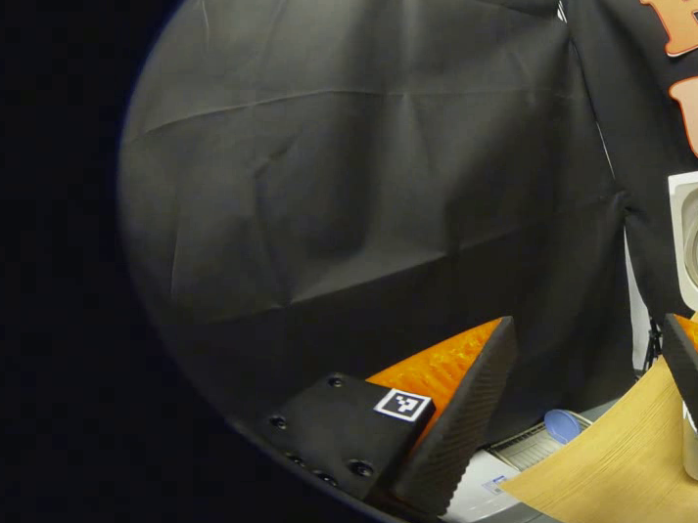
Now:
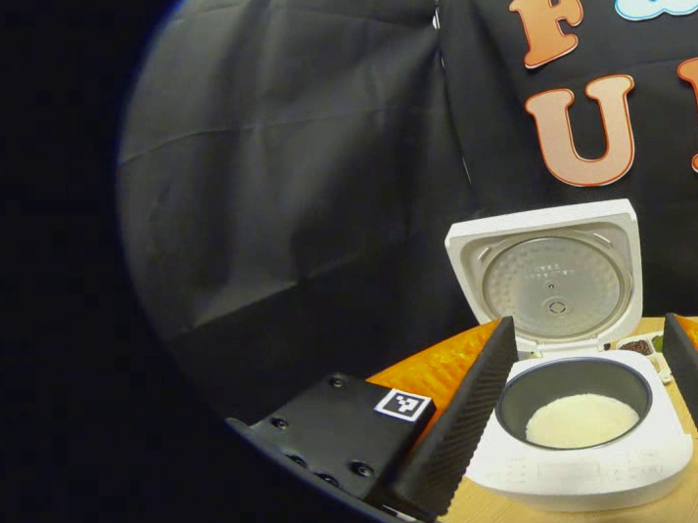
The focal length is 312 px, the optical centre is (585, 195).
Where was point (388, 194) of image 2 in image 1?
[539, 171]
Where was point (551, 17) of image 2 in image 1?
[686, 9]
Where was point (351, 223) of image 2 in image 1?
[504, 196]
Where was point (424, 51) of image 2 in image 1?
[559, 39]
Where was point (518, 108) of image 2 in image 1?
[660, 95]
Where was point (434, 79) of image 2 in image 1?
[572, 67]
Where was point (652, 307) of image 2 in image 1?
out of view
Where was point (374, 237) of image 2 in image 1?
[525, 212]
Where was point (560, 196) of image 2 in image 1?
out of view
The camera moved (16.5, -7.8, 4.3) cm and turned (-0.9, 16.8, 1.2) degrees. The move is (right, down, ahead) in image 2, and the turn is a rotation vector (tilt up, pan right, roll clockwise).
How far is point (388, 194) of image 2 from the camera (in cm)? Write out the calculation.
Same point in image 1: (539, 171)
Lens distortion: too large to triangulate
Estimated depth ~ 71.8 cm
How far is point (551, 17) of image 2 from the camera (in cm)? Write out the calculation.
Same point in image 1: (686, 9)
Lens distortion: too large to triangulate
Estimated depth ~ 78.8 cm
